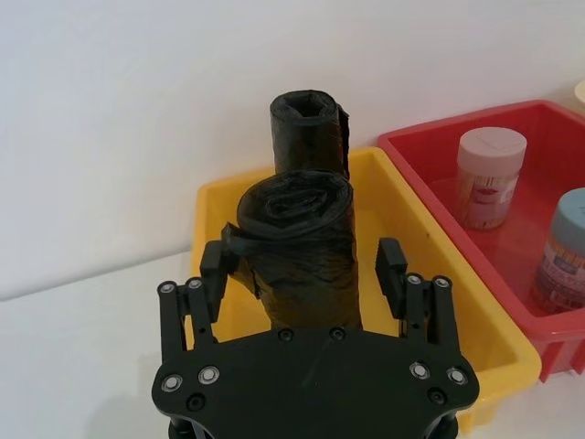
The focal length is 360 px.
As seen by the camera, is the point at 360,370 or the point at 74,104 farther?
the point at 74,104

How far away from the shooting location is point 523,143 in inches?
11.43

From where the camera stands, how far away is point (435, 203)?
0.893ft

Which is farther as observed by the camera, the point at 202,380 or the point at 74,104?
the point at 74,104

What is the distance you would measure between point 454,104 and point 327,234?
29.9 cm

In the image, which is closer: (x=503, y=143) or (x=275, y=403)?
(x=275, y=403)

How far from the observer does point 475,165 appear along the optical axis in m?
0.30

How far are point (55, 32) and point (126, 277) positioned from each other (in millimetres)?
220

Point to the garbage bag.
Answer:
(295, 205)

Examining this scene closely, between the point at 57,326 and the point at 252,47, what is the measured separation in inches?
11.58

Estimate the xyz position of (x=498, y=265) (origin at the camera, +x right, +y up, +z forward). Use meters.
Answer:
(0.175, -0.039, 0.302)

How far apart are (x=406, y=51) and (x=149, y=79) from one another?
22.3 cm

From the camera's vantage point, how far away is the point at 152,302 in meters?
0.33

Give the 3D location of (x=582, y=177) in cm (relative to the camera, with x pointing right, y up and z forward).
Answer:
(26.9, 3.9, 32.9)

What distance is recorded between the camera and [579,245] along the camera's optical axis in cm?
21.7

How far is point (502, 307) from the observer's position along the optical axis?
195mm

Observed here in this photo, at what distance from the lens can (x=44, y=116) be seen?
267 millimetres

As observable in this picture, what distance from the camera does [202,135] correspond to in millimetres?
317
